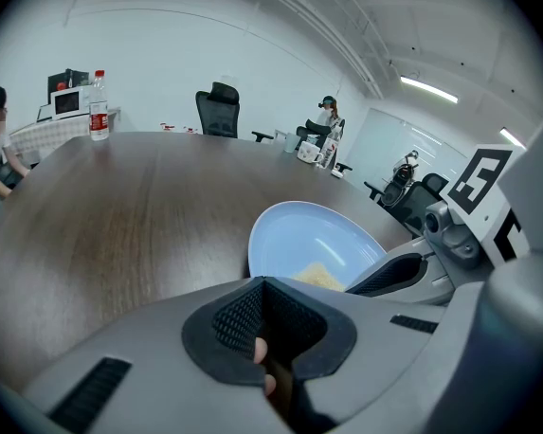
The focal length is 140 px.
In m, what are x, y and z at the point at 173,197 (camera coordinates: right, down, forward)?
(-0.162, -0.031, 0.207)

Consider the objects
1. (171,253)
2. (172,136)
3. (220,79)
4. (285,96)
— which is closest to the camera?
(171,253)

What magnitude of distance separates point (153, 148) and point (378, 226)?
0.73m

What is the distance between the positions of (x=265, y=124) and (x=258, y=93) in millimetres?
631

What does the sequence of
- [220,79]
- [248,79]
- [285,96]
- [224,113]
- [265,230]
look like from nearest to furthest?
1. [265,230]
2. [224,113]
3. [220,79]
4. [248,79]
5. [285,96]

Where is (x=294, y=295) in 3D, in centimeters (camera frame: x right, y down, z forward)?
(1.4, 4.6, 8.0)

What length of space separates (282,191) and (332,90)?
4311 mm

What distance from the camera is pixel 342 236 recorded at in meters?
0.26

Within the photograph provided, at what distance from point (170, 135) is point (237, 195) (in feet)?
1.50

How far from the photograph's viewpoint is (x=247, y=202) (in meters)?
0.27

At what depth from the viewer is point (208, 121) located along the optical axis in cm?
116.2

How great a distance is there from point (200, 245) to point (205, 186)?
143 millimetres

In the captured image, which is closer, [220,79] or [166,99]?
[166,99]

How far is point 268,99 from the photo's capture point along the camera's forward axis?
2.30 metres

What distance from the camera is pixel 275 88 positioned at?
2219 mm

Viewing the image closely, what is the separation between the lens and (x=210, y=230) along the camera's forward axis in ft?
0.61

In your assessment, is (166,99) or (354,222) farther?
(166,99)

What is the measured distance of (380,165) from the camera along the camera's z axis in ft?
11.71

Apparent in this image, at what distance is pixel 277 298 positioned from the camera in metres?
0.09

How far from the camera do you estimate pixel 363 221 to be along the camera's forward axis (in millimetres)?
388

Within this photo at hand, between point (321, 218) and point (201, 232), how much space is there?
216mm

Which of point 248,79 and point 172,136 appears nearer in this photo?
point 172,136

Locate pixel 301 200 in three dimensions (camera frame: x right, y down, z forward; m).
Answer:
(0.075, -0.041, 0.351)
